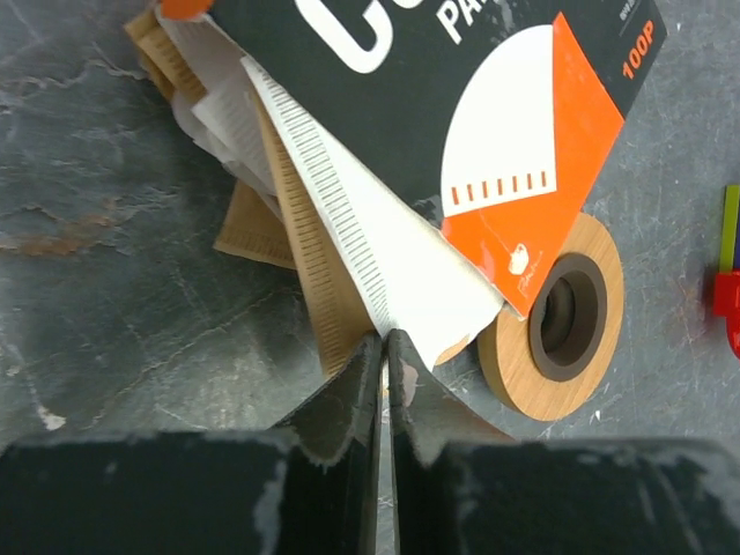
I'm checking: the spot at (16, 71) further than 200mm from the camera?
no
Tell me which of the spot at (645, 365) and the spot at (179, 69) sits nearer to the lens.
spot at (179, 69)
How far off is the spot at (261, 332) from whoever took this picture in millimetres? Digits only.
172
